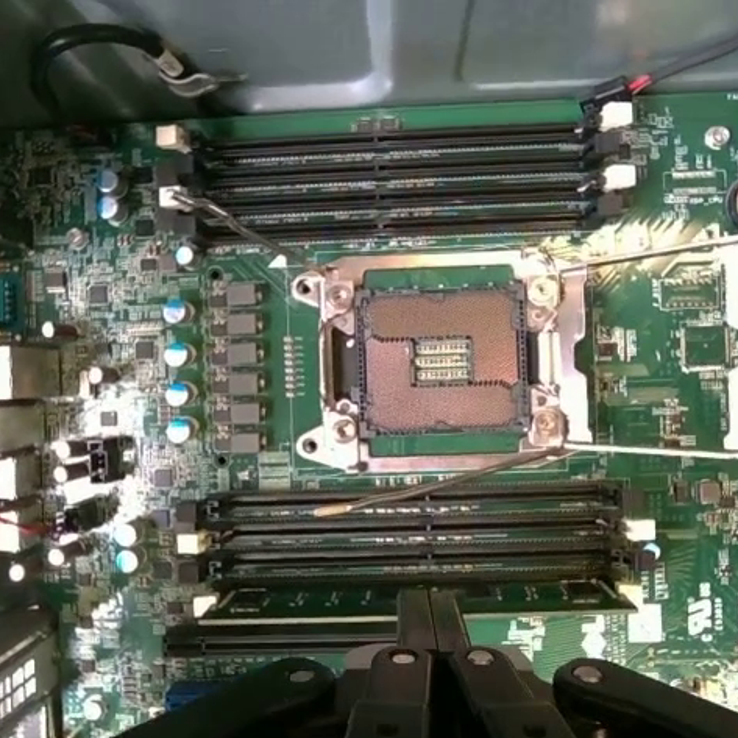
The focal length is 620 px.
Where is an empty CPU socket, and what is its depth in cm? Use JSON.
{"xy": [426, 364], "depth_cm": 21.7}
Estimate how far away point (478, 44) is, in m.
0.184
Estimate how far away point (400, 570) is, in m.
0.216
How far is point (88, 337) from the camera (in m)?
0.223
